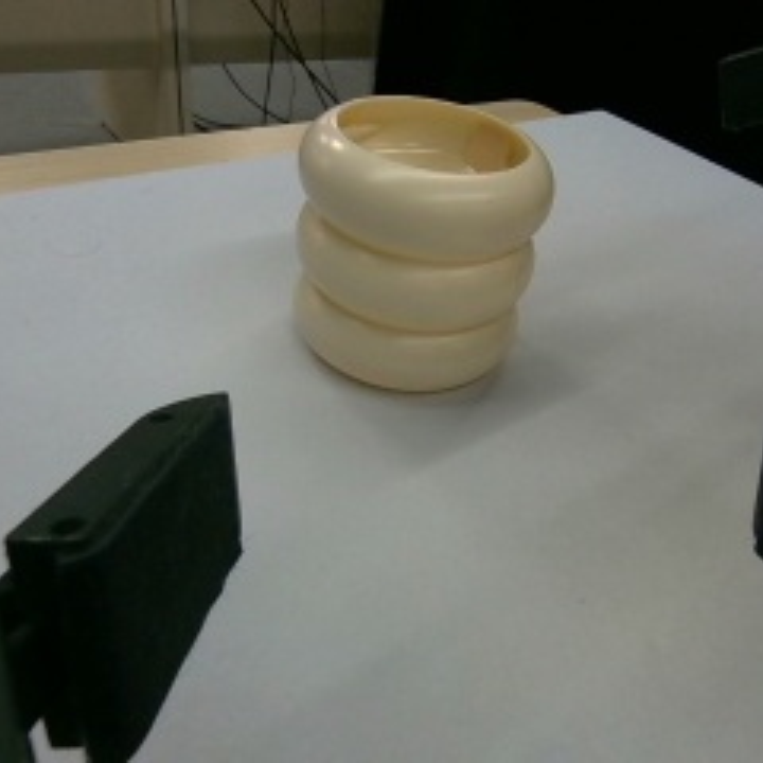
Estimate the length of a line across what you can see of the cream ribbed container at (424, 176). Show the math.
Real size ~ 13.1 cm
Edges: (417, 390), (429, 101)
Apparent size = sqrt((429 - 417)**2 + (390 - 101)**2) = 289 px
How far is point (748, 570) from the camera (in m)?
0.263
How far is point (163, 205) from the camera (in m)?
0.401
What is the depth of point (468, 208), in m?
0.248
